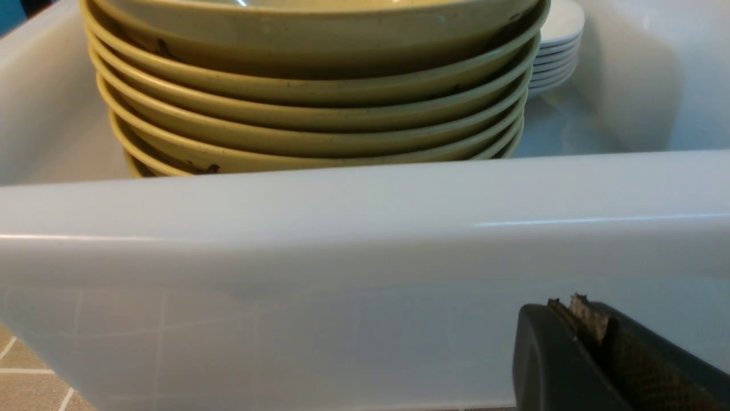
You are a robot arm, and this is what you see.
**Please verify whether the lens is less than 20 centimetres from point (x=449, y=186).
A. No
B. Yes**
B. Yes

**Distance from camera to point (x=636, y=205): does it exceed 20 centimetres?
A. No
B. Yes**
A. No

**Depth-wise, point (x=436, y=116) or point (x=35, y=72): which comes first?
A. point (x=35, y=72)
B. point (x=436, y=116)**
B. point (x=436, y=116)

**How far is point (x=177, y=91) from me, looking through this camera?
A. 4.3 centimetres
B. 8.9 centimetres
C. 37.3 centimetres
D. 18.2 centimetres**
D. 18.2 centimetres

**distance camera point (x=317, y=78)
A. 9.2 centimetres
B. 17.5 centimetres**
B. 17.5 centimetres

**Depth of point (x=343, y=146) from the viewer?
A. 34.4 centimetres
B. 10.0 centimetres
C. 18.5 centimetres
D. 5.4 centimetres**
C. 18.5 centimetres

